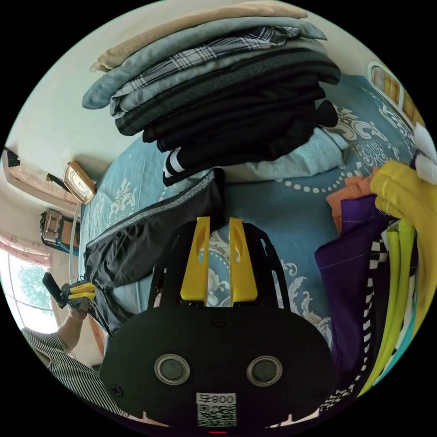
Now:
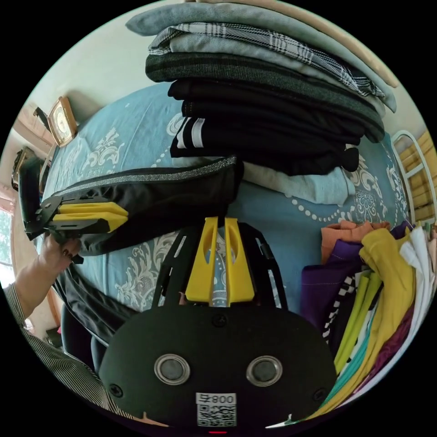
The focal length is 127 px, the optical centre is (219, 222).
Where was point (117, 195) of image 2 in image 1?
[139, 230]
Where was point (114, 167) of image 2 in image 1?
[133, 209]
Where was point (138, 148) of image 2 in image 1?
[147, 189]
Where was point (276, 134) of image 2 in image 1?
[236, 130]
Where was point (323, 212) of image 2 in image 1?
[324, 181]
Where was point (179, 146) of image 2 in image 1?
[167, 176]
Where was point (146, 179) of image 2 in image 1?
[155, 211]
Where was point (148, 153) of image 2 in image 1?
[155, 190]
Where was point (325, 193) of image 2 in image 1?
[315, 160]
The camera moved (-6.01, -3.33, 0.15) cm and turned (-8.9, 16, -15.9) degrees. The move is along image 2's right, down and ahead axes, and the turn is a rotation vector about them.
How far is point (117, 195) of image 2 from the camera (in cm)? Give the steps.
Match in image 1: (139, 230)
Lens distortion: too large to triangulate
Depth by eye ≈ 23.9 cm
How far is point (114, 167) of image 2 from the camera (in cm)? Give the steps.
Match in image 1: (133, 209)
Lens distortion: too large to triangulate
Depth by eye ≈ 27.3 cm
